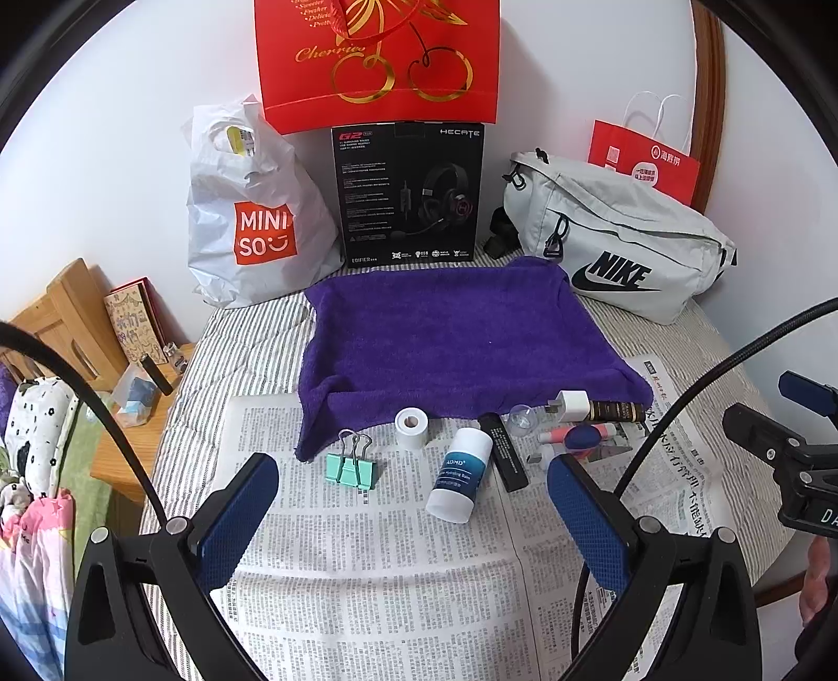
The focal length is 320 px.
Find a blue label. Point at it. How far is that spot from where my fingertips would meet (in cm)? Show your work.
Where the fingertips would meet: pixel (413, 447), depth ≈ 13.1 cm
Blue label: pixel (461, 471), depth ≈ 23.7 cm
Ahead = object depth - fingertip depth = 23.7 - 13.1 = 10.6 cm
Right of the fingertips ≈ 3.7 cm
Down from the fingertips ≈ 4.9 cm
Total distance = sqrt(ahead^2 + right^2 + down^2) = sqrt(10.6^2 + 3.7^2 + 4.9^2) = 12.2 cm
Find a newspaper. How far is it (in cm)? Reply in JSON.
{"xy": [347, 582], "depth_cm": 20.2}
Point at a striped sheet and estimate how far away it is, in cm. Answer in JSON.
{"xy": [249, 351], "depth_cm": 38.4}
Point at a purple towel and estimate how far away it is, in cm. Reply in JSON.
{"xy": [452, 341], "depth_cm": 37.6}
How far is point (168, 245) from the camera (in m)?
0.492
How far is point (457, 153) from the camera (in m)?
0.374
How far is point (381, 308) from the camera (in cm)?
41.9
